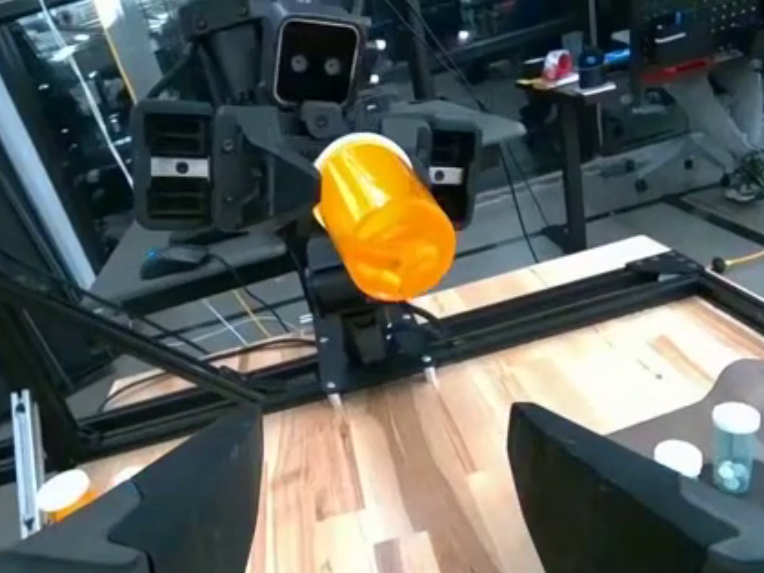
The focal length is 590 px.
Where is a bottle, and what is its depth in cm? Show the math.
Position in the image: (381, 215)
Opposite edges: (335, 243), (427, 188)
Span in pixels = √((427 − 335)² + (243 − 188)²) = 107 px
True span ≈ 3.6 cm
Distance = focal length × true span / span in pixels = 590 × 3.6 / 107 = 19.9 cm
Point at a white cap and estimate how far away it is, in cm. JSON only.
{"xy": [735, 415], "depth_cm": 39.7}
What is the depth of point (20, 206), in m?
2.956
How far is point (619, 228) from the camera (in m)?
2.687
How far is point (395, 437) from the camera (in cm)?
56.0
